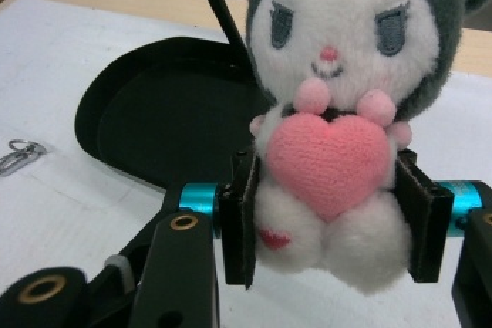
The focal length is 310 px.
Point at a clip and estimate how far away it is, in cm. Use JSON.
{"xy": [26, 154], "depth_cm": 32.1}
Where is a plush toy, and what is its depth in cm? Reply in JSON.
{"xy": [351, 47], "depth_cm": 8.0}
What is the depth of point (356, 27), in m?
0.078
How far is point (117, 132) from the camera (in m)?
0.318
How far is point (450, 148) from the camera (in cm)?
24.2
